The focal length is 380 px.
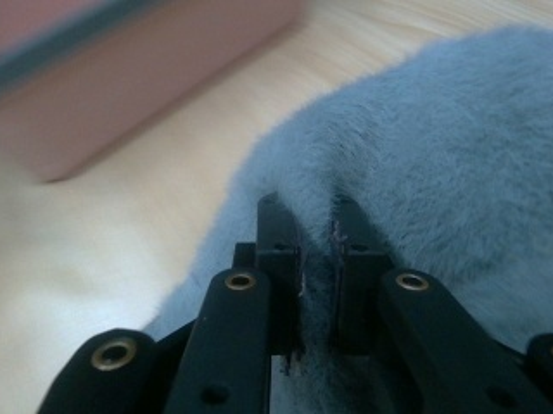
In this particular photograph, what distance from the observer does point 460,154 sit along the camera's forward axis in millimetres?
136

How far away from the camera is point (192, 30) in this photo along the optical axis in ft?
0.764

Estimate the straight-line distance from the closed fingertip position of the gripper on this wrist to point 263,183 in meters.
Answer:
0.024

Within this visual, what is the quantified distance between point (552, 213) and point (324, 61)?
0.608 ft

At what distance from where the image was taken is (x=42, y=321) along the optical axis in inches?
7.70

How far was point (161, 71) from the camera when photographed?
0.779 ft

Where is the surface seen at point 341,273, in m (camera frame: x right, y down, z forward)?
(0.014, 0.015, 0.083)

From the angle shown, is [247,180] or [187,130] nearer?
[247,180]

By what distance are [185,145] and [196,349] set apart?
0.680 feet

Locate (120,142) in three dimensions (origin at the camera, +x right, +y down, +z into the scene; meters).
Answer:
(-0.107, -0.044, 0.253)

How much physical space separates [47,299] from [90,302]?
27 millimetres

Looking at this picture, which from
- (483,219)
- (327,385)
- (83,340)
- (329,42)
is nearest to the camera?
(327,385)

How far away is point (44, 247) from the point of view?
0.220 m

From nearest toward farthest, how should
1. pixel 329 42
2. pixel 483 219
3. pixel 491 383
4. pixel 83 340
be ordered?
pixel 491 383, pixel 483 219, pixel 83 340, pixel 329 42

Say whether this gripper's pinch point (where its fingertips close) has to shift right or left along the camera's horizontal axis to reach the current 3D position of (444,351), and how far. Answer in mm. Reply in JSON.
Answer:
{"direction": "right", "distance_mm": 18}

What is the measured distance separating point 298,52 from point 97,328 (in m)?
0.228

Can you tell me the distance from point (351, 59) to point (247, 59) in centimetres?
7.7

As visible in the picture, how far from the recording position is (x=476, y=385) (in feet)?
0.158

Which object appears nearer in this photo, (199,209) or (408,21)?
(199,209)

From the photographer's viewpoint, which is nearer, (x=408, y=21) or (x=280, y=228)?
(x=280, y=228)

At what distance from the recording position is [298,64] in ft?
0.900

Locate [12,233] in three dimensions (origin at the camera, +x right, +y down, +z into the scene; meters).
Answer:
(-0.164, 0.017, 0.228)

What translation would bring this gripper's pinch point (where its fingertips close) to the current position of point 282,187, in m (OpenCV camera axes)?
(-0.004, -0.013, 0.009)

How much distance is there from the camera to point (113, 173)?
0.243 meters

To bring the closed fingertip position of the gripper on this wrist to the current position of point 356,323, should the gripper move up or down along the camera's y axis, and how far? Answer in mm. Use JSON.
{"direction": "down", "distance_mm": 19}

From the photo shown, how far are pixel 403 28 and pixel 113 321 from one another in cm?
27.7

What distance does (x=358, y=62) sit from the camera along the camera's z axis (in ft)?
0.875
